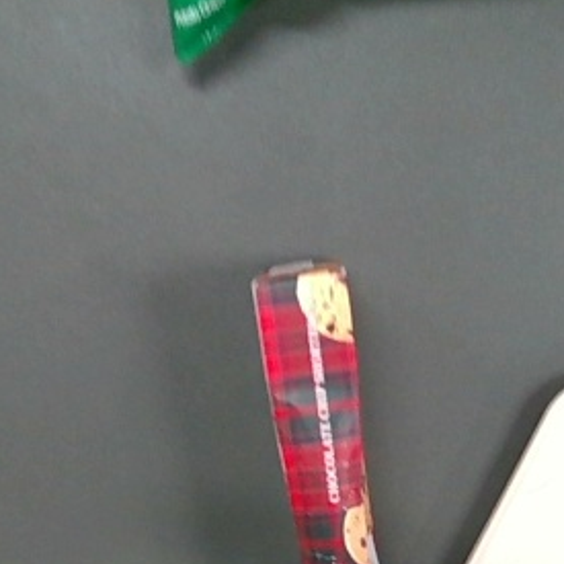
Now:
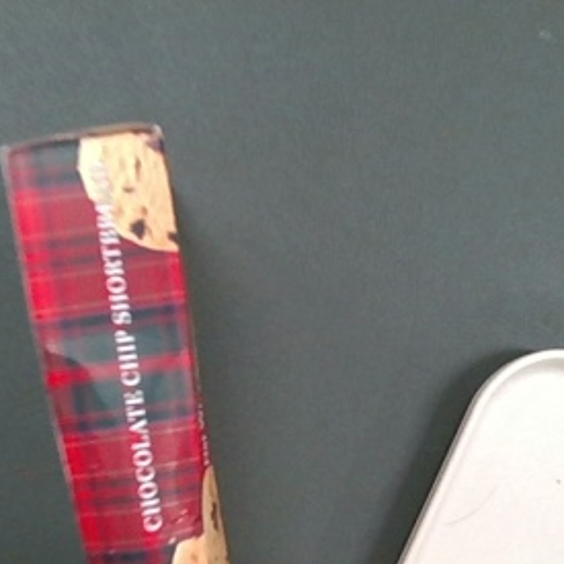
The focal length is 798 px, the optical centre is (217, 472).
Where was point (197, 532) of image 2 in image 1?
[359, 503]
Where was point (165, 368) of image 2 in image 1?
[343, 407]
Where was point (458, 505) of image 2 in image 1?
[535, 478]
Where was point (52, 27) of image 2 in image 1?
[264, 162]
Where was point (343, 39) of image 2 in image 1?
[463, 158]
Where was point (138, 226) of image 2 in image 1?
[330, 326]
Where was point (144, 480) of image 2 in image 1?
[330, 473]
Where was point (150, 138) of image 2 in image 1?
[339, 275]
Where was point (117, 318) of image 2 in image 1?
[317, 379]
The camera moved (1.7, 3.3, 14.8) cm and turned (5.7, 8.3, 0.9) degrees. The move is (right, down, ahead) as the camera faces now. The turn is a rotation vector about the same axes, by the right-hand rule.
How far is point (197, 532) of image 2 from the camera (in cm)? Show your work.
Match in image 1: (359, 503)
Lens distortion: small
With the camera's turn undone = (359, 503) rotated by (-5.7, -8.3, -0.9) degrees = (244, 581)
Disparity in y = 581 − 532 = 49 px
Pixels from centre = 581 − 472 = 109 px
Depth = (focal length × move down − pixels from centre × move ahead) / disparity = (798 × 3.3 − 109 × 14.8) / 49 = (2633.4 − 1613.2) / 49 = 1020.2 / 49 = 20.8 cm
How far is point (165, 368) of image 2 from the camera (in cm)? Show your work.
Match in image 1: (343, 407)
Lens distortion: small
With the camera's turn undone = (343, 407) rotated by (-5.7, -8.3, -0.9) degrees = (226, 486)
Disparity in y = 486 − 368 = 118 px
Pixels from centre = 486 − 472 = 14 px
Depth = (focal length × move down − pixels from centre × move ahead) / disparity = (798 × 3.3 − 14 × 14.8) / 118 = (2633.4 − 207.2) / 118 = 2426.2 / 118 = 20.6 cm
